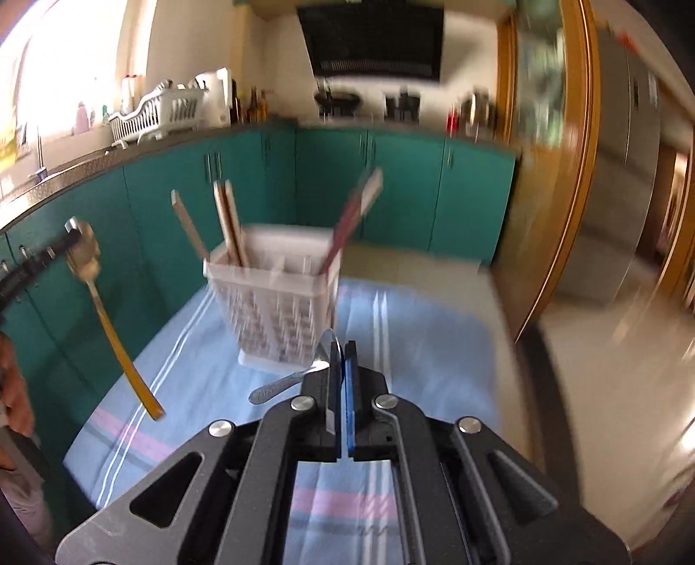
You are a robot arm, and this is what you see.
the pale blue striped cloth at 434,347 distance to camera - 37.5 centimeters
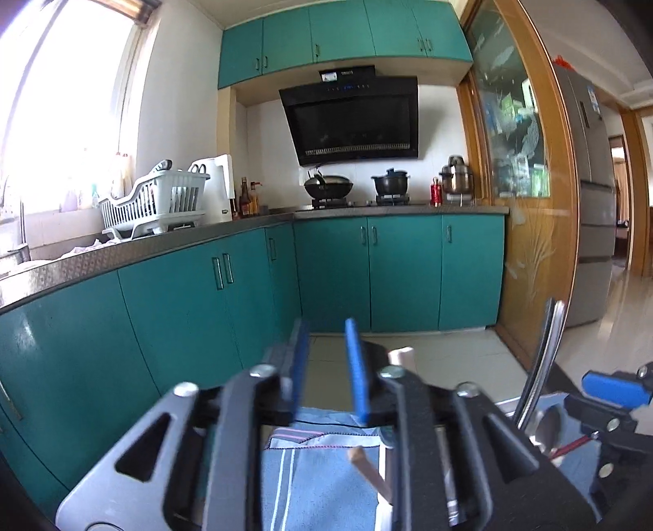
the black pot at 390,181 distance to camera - 148.4 centimeters
